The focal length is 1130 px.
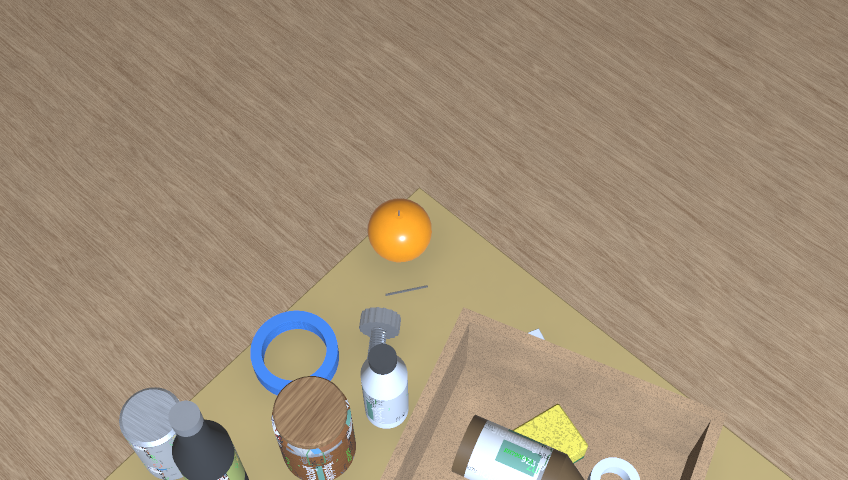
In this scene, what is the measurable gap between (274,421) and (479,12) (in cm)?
148.4

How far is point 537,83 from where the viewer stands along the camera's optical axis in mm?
2366

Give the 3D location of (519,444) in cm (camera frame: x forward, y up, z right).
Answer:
(118.0, -21.4, 10.0)

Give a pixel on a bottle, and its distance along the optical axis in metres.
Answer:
(202, 446), 1.101 metres

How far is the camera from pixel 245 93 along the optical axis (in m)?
2.355

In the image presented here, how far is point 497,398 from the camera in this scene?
51.64 inches

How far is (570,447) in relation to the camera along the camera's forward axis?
124.3 centimetres

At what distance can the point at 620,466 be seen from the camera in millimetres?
1168

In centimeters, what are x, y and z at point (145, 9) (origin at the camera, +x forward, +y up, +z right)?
(246.5, 50.3, -60.8)

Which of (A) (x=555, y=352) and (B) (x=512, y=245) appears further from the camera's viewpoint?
(B) (x=512, y=245)

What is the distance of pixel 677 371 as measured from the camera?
6.728 ft

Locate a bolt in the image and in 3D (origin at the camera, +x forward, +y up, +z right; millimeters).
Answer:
(379, 325), at (1318, -100, -52)

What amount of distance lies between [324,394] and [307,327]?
0.178 meters

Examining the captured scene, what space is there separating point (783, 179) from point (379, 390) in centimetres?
132.7

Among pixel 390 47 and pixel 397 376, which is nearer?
pixel 397 376

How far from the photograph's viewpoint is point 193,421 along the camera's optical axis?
105.9 cm

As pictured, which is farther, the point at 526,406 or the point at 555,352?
the point at 526,406

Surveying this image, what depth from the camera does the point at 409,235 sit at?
1.347 meters

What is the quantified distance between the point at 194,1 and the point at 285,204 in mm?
568
